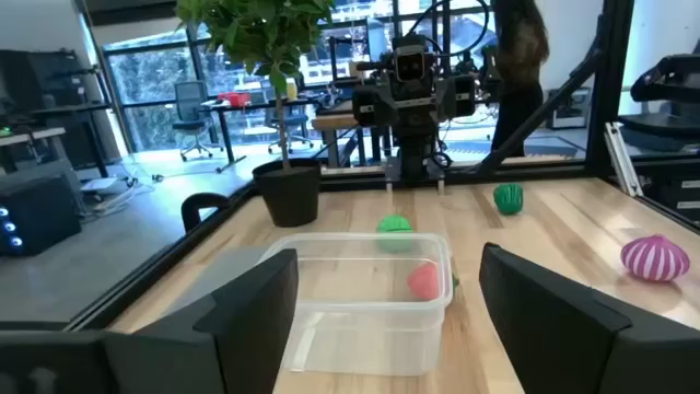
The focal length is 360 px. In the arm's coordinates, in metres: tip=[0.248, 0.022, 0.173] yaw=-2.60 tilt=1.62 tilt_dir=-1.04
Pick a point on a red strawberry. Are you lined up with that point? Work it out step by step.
Red strawberry: pixel (423, 284)
Going straight down, the gripper lands: below the image
Offset right in the image ≈ 0.050 m
Offset up in the image ≈ 0.221 m
Image right, in the arm's axes = (cos(yaw), sin(yaw)) = (cos(-2.60), sin(-2.60)) = (-0.857, -0.516)
Image up, in the arm's axes = (-sin(yaw), cos(yaw)) = (0.516, -0.857)
Move = offset right × image right + offset up × image up = 0.050 × (-0.857, -0.516) + 0.221 × (0.516, -0.857) = (0.071, -0.215) m
Goal = tip + move = (0.248, 0.022) + (0.071, -0.215) = (0.319, -0.193) m
Length of the move = √(0.071² + (-0.215)²) = 0.226 m
Lined up (within 0.02 m)? 0.226 ≥ 0.02, so no
